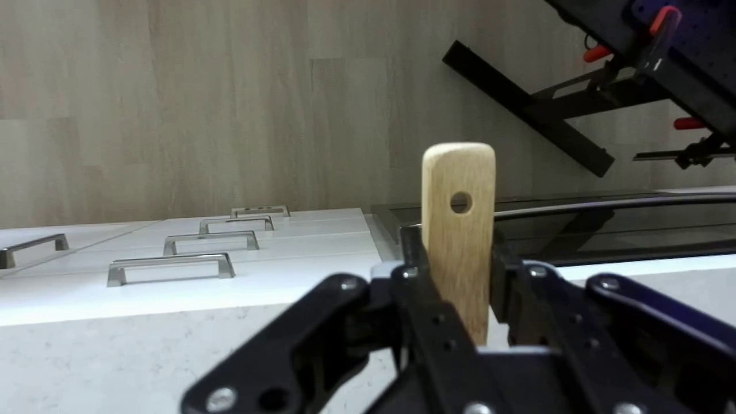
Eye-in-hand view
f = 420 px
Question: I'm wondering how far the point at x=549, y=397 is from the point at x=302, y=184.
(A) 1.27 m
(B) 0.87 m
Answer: A

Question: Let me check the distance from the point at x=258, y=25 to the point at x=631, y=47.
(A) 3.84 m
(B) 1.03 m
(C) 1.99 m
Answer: B

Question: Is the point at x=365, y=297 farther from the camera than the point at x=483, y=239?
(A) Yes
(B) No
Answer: B

